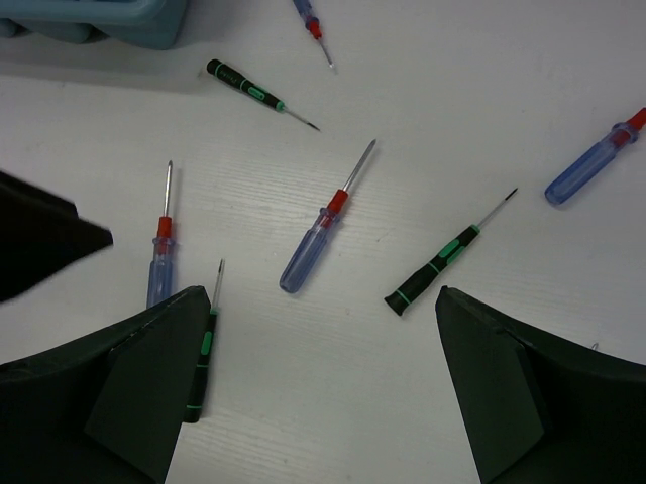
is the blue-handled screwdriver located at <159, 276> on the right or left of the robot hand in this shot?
left

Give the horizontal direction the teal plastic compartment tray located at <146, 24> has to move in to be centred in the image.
right

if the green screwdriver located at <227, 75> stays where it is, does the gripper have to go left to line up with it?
yes

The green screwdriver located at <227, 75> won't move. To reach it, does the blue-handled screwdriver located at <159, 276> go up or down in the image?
up

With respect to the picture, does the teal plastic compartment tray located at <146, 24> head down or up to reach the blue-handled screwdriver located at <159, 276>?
down

